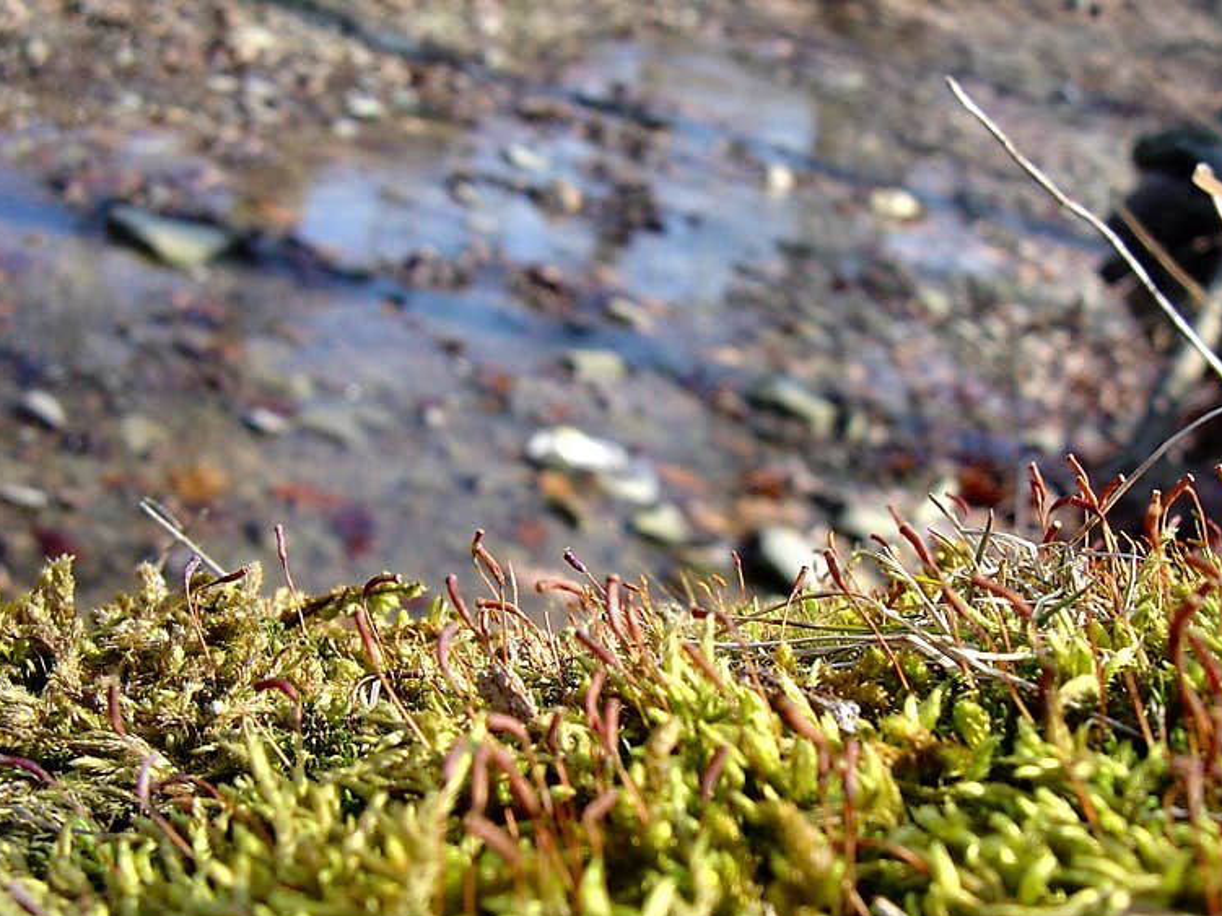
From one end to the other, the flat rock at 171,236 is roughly 0.2 metres.
